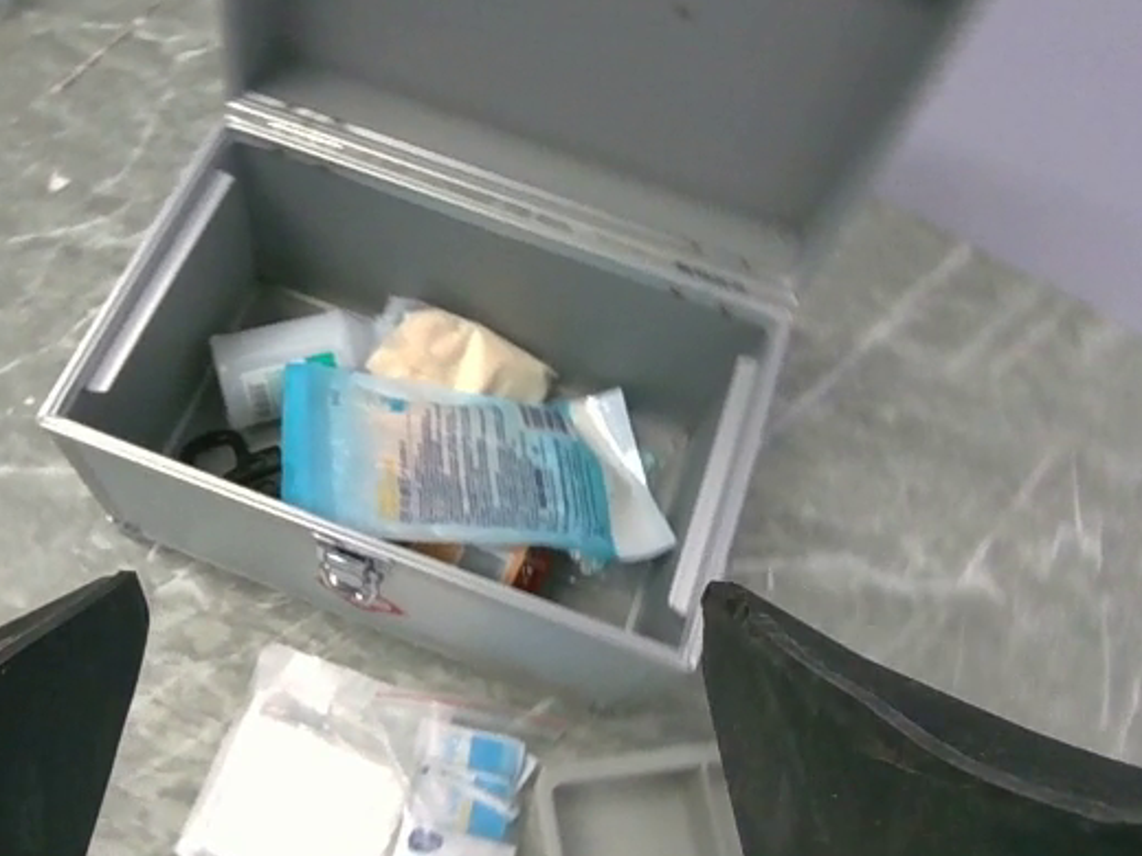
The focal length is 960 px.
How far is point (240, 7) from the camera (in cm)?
37.1
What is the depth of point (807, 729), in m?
0.10
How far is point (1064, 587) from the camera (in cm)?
48.0
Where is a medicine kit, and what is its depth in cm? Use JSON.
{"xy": [229, 508], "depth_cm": 35.5}
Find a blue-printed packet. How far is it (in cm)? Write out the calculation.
Position in the image: (449, 468)
Opposite edges: (281, 444), (646, 482)
Apparent span = sqrt((646 - 281)**2 + (482 - 444)**2) = 367 px
True span ~ 17.4 cm
Depth = focal length * true span / apparent span = 960 * 17.4 / 367 = 45.5 cm
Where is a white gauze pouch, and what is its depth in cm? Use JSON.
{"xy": [306, 804], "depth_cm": 39.9}
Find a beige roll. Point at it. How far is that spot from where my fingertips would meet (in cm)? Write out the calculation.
Where the fingertips would meet: at (415, 600), depth ~ 14.9 cm
Beige roll: at (453, 354), depth ~ 45.4 cm
Forward = object depth - fingertip depth = 45.4 - 14.9 = 30.5 cm
Right of the fingertips ~ 0.6 cm
Down from the fingertips ~ -7.9 cm
Straight-line distance = sqrt(forward**2 + right**2 + down**2) = sqrt(30.5**2 + 0.6**2 + (-7.9)**2) = 31.5 cm
